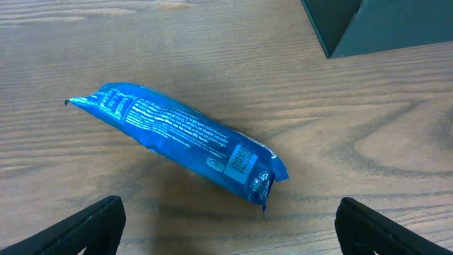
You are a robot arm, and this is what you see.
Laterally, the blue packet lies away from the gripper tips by 3.8 centimeters left.
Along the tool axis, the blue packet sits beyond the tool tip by 8.1 centimeters.
